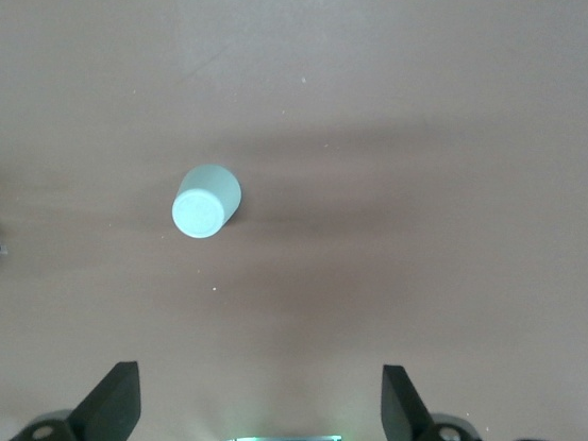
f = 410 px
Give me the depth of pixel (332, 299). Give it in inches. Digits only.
22.5
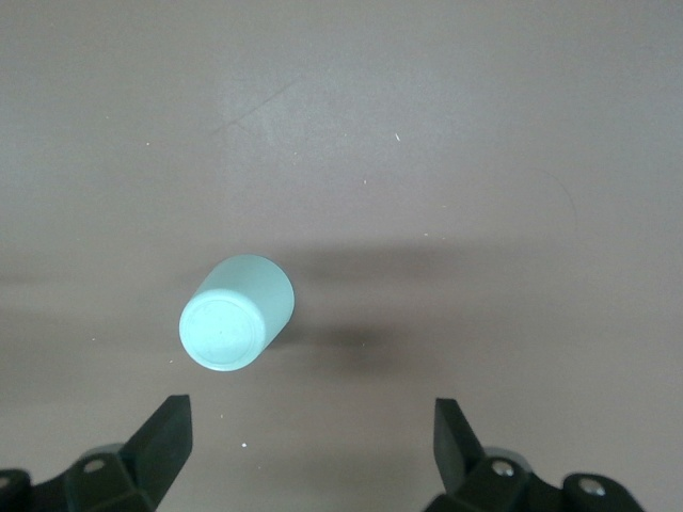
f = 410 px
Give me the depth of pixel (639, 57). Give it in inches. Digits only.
12.0
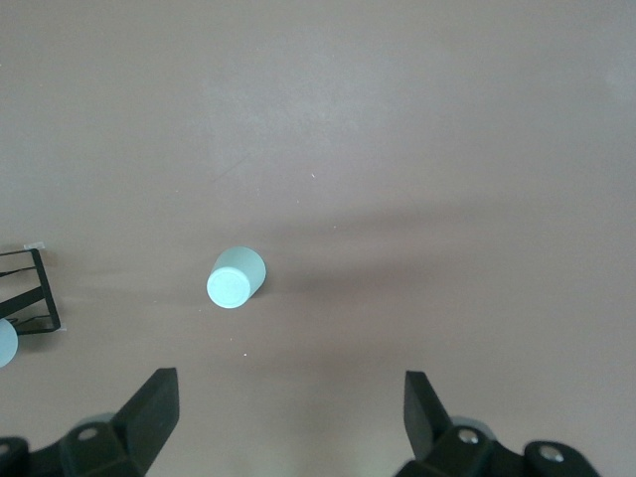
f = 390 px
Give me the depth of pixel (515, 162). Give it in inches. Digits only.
21.1
